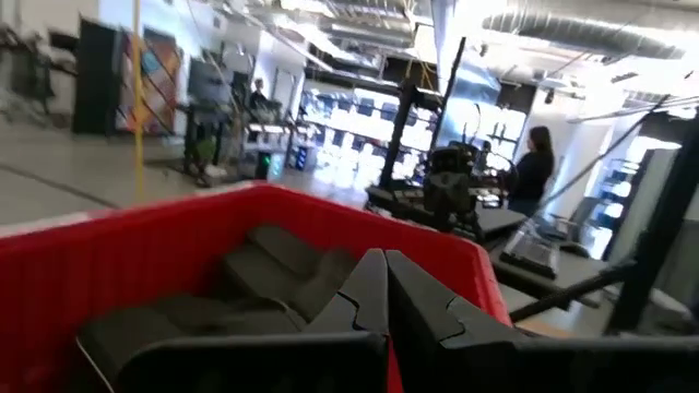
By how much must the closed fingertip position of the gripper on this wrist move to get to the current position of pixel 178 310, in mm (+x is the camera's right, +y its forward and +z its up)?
(-221, 318, -115)

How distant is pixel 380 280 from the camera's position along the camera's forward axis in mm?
82

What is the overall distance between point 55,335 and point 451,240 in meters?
0.53

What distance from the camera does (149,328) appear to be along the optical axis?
0.36m

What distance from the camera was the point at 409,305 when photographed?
0.254 ft

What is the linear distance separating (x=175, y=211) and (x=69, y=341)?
17.8cm

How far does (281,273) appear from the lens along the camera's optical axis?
1.792 feet

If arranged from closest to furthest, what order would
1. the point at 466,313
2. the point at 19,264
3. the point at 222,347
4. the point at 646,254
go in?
1. the point at 222,347
2. the point at 466,313
3. the point at 19,264
4. the point at 646,254

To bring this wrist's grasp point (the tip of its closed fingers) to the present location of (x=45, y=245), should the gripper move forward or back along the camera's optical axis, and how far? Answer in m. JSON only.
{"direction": "forward", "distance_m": 0.197}

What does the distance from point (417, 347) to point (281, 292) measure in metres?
0.45

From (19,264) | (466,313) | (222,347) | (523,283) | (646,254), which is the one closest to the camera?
(222,347)

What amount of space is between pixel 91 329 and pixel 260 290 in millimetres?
191

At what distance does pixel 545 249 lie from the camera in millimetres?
1207

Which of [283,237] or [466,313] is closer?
[466,313]

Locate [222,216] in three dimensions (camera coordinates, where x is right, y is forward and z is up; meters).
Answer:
(-0.209, 0.567, -0.026)

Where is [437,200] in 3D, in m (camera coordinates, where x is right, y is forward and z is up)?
(0.140, 0.585, 0.000)

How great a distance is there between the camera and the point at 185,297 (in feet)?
1.53

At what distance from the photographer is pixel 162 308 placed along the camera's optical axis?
1.395 ft

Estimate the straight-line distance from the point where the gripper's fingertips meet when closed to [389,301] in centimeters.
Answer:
2.4

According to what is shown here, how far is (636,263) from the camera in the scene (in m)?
0.63

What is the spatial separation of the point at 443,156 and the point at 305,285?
323mm

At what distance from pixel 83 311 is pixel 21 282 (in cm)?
7.5

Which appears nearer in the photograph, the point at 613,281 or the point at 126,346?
the point at 126,346

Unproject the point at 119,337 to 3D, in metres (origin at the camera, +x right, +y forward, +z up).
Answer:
(-0.228, 0.342, -0.134)

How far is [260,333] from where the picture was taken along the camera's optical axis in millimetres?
358

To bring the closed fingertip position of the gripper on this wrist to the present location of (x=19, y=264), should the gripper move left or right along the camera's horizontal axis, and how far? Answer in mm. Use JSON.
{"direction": "left", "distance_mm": 285}

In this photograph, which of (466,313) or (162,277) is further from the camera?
(162,277)
